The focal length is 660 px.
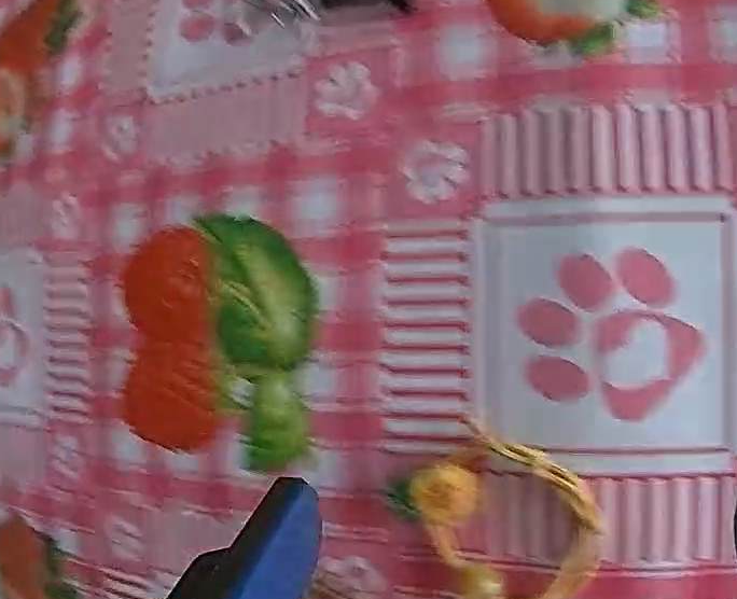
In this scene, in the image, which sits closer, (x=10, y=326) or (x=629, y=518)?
(x=629, y=518)

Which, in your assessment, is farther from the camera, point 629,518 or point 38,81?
point 38,81

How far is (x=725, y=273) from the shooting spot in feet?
0.502

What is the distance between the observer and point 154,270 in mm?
230

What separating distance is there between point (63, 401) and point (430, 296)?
163 millimetres

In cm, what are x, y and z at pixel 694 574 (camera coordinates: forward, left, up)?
(15.2, -8.5, -7.5)

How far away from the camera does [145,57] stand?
0.787ft

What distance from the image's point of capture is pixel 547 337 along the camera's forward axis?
0.172 metres

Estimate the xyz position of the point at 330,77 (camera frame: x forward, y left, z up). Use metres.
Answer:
(0.205, 0.014, 0.070)

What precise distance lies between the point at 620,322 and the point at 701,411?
3.2 cm

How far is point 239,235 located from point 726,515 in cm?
16.9

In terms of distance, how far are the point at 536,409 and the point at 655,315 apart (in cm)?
4.1

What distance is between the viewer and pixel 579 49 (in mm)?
172

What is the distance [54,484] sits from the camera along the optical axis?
25.3cm

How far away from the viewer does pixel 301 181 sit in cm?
20.6

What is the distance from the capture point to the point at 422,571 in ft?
0.607

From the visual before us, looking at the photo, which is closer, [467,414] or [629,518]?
[629,518]

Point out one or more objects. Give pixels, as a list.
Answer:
- yellow wire bracelet (512, 525)
